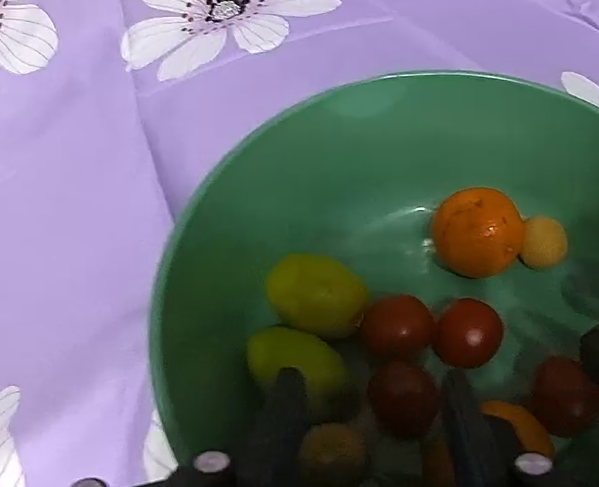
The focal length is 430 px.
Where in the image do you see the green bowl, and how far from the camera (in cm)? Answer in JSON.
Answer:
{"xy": [348, 142], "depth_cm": 18.7}

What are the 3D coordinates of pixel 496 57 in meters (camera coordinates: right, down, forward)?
(0.164, -0.167, 0.324)

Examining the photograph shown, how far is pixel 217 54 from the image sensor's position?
359mm

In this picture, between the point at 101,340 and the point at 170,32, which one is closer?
the point at 101,340

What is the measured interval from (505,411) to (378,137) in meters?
0.128

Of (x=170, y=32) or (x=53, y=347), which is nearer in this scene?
(x=53, y=347)

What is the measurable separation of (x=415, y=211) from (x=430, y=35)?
23.0cm

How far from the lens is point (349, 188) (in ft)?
0.651

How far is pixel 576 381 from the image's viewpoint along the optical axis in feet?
0.421

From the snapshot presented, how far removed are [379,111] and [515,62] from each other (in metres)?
0.225

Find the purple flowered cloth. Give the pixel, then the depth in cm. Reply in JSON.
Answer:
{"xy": [109, 150], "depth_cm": 29.5}

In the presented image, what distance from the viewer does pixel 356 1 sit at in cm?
40.9

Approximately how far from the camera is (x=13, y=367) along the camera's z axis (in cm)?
19.7

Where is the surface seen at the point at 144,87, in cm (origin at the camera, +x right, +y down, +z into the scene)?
(-14.0, -13.7, 34.7)

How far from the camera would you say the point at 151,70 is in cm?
36.7

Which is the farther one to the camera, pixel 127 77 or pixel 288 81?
pixel 127 77

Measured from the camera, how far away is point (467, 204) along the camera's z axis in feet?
0.589

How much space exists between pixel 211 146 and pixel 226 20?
230mm

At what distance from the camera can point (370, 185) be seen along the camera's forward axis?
20.2cm
